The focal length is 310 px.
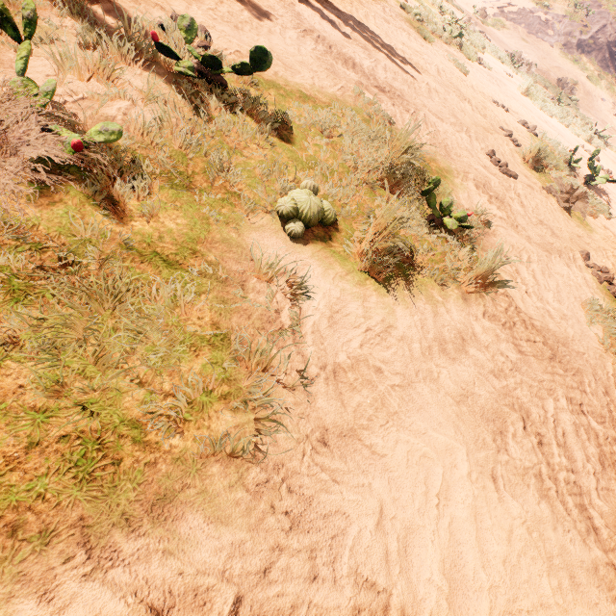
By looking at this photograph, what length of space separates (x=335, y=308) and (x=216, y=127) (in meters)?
1.68

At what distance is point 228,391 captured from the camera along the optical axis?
1.43m

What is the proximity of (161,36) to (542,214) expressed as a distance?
544 centimetres

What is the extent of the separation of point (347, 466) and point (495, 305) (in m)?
2.15

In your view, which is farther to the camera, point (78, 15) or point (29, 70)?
point (78, 15)

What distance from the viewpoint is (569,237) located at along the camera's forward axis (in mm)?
4750

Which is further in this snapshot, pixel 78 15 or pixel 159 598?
pixel 78 15

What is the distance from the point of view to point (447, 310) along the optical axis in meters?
2.50

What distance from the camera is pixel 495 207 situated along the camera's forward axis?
4094 mm

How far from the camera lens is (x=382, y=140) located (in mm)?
3500

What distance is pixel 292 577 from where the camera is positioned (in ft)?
3.88

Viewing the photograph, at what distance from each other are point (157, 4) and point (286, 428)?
4.14m

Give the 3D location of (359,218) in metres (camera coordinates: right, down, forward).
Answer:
(0.42, -0.73, 2.50)

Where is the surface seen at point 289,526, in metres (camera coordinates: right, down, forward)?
(-0.08, 0.89, 1.26)

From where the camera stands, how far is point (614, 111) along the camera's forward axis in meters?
21.5

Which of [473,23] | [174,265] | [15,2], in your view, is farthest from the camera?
[473,23]

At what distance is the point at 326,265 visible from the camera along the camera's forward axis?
2139 millimetres

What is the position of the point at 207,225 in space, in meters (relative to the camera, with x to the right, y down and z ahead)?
(-0.61, -0.50, 1.87)

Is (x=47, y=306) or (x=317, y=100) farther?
(x=317, y=100)

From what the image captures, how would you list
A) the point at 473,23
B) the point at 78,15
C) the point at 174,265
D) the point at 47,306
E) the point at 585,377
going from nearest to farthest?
the point at 47,306 < the point at 174,265 < the point at 78,15 < the point at 585,377 < the point at 473,23

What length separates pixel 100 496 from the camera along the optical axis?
107 cm

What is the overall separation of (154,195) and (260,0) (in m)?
4.54

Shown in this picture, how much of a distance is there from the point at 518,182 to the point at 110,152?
19.0 feet
